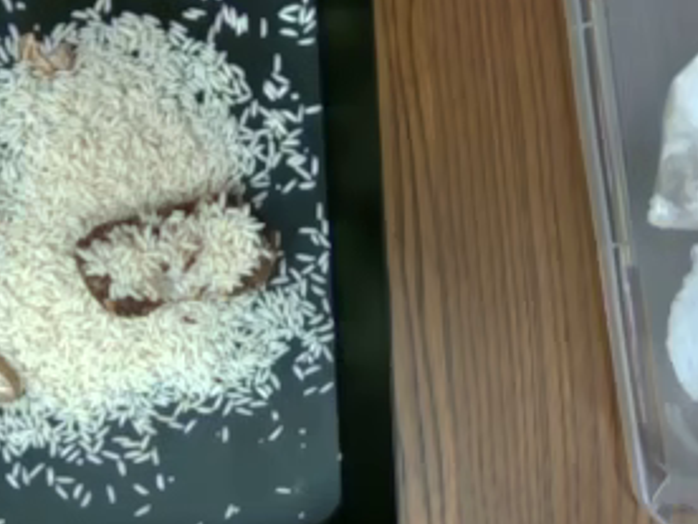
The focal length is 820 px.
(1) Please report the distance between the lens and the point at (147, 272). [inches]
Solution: 11.4 inches.
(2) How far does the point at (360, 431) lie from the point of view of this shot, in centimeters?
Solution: 31.7 centimeters.
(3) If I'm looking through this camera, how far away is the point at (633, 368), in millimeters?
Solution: 345 millimeters.
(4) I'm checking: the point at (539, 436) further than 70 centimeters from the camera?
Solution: Nope.
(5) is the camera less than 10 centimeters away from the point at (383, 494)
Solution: Nope.
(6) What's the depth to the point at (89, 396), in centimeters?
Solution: 28.8 centimeters.
